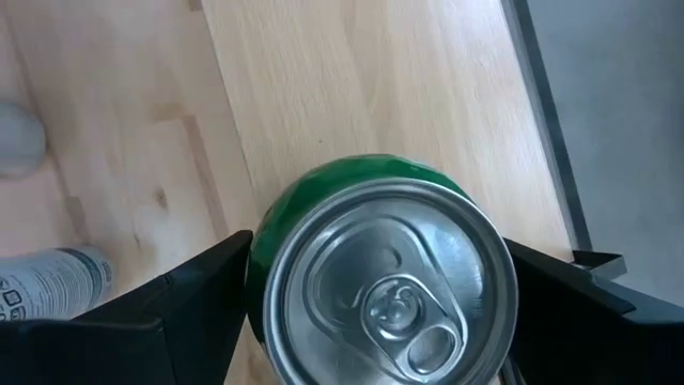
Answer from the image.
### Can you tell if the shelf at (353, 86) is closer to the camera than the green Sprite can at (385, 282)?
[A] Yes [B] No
B

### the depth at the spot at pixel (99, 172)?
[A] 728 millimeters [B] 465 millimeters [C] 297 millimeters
C

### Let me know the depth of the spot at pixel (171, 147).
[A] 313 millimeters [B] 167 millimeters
A

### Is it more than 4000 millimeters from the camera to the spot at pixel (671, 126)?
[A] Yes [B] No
B

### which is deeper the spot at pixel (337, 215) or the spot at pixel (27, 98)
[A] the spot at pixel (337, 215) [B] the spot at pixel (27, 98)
B

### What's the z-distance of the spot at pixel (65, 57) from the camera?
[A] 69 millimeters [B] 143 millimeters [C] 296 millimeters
C

